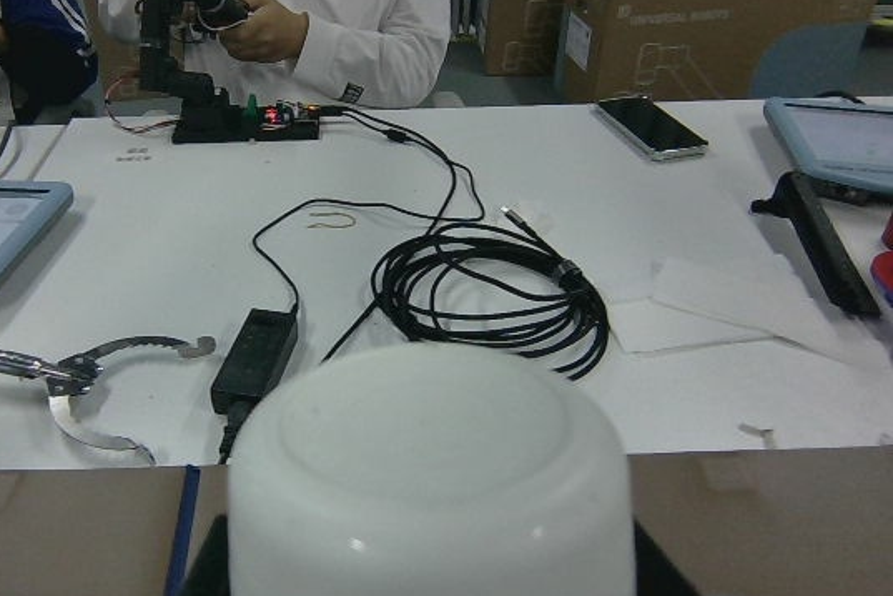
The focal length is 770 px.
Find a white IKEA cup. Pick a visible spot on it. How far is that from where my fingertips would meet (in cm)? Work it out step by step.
Where the fingertips would meet: at (421, 548), depth ≈ 16.0 cm
White IKEA cup: at (429, 495), depth ≈ 10.0 cm
Forward = object depth − fingertip depth = 10.0 − 16.0 = -6.0 cm
Right of the fingertips ≈ -0.3 cm
Down from the fingertips ≈ -2.8 cm
Straight-line distance = √(forward² + right² + down²) = √((-6.0)² + (-0.3)² + (-2.8)²) = 6.6 cm
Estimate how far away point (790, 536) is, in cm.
45.9
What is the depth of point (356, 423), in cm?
11.5
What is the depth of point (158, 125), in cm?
107.6
